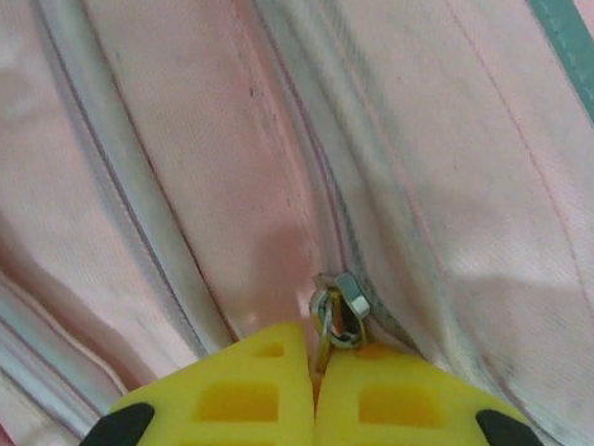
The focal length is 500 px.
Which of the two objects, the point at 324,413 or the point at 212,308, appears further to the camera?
the point at 212,308

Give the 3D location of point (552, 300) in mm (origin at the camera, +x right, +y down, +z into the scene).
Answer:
(42, 13, 81)

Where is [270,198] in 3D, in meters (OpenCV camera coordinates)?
(-0.005, -0.005, 0.091)

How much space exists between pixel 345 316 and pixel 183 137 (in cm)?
4.3

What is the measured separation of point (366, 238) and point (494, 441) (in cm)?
3.7

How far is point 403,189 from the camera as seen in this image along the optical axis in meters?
0.08

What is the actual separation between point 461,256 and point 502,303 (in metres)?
0.01

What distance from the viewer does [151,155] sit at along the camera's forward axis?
3.63 inches

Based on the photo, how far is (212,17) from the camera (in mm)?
87

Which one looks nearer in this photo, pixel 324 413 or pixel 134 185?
pixel 324 413

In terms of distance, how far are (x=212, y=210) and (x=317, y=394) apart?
0.130ft

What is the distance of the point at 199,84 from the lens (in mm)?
89

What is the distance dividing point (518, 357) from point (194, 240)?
62mm

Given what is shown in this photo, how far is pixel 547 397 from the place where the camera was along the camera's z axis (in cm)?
8.6

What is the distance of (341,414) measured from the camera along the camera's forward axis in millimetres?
64

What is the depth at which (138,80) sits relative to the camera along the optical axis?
0.09 meters

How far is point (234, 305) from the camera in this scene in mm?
98

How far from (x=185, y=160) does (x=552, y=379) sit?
7.5cm

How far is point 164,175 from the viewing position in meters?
0.09

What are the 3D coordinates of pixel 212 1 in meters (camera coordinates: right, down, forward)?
(-0.015, -0.039, 0.086)

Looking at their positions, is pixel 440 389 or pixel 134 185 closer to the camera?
pixel 440 389
